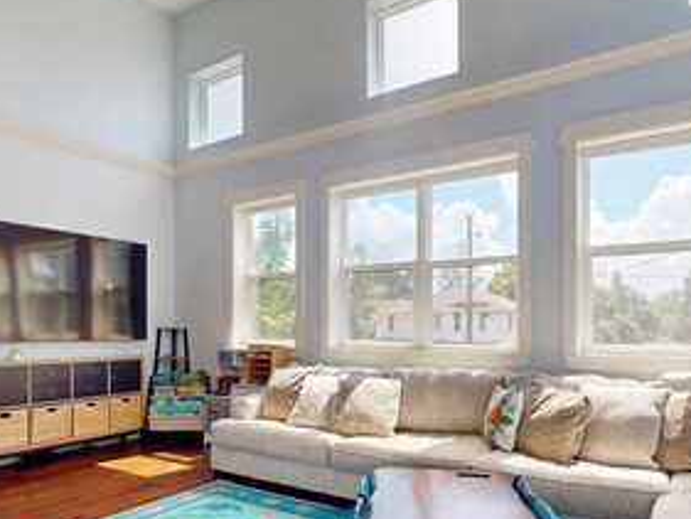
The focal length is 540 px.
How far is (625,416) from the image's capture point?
8.72ft

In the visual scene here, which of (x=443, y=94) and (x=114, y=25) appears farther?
(x=114, y=25)

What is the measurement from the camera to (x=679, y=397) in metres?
2.67

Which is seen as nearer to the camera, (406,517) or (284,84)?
(406,517)

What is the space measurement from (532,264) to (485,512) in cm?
217

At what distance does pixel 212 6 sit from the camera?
6.01 m

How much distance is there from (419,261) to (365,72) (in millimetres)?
1667

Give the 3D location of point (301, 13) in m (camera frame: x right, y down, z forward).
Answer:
(-0.37, -2.16, 5.22)

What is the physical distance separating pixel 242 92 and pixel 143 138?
1166mm

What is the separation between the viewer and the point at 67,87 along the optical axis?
5.34 metres

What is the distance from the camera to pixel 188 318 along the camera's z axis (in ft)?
19.2

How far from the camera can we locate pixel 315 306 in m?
4.81

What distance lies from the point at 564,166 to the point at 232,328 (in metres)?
3.38

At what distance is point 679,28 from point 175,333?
499 centimetres

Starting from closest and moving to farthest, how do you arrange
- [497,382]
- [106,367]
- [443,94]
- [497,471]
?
[497,471], [497,382], [443,94], [106,367]

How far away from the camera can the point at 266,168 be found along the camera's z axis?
17.4ft

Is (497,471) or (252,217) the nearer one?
(497,471)

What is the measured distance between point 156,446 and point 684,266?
4.64 m

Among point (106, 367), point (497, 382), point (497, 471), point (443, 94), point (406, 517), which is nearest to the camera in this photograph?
point (406, 517)

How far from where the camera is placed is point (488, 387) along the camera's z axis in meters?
3.39

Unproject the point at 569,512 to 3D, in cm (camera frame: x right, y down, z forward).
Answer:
(109, 123, 243)

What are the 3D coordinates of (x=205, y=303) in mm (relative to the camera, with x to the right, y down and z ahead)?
(-1435, 503, 5701)

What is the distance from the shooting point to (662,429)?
259 centimetres
